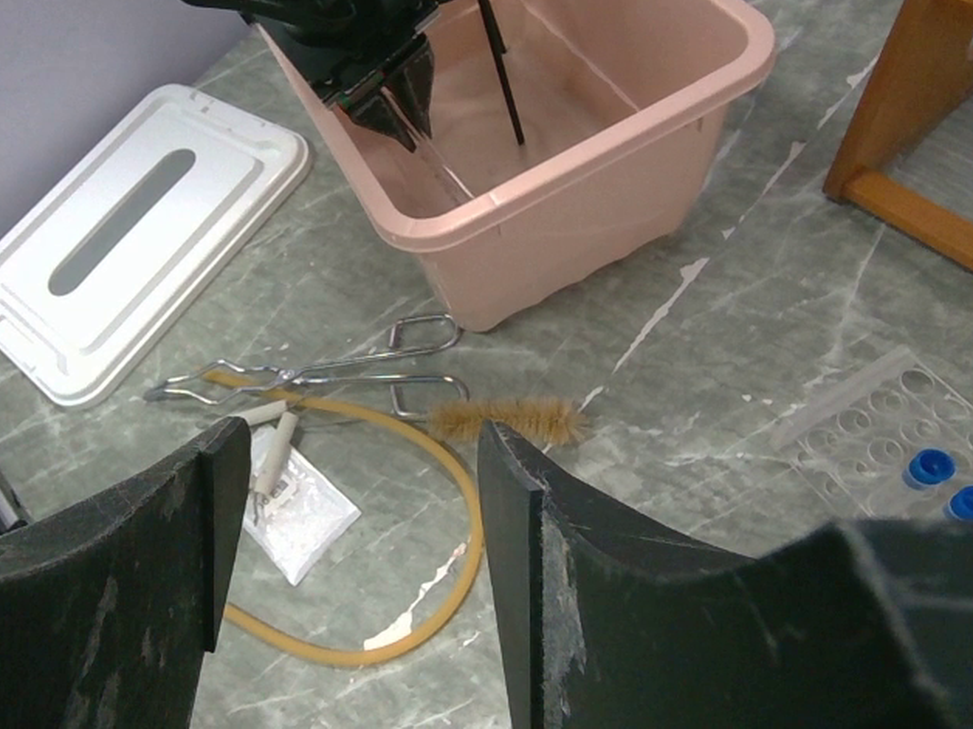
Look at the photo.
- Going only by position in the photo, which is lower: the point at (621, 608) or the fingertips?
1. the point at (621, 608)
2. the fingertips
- 1.
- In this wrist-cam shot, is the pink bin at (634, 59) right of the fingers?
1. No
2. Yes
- 2.
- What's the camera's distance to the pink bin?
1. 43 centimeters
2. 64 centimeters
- 1.
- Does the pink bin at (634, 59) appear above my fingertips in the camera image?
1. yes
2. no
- 1.
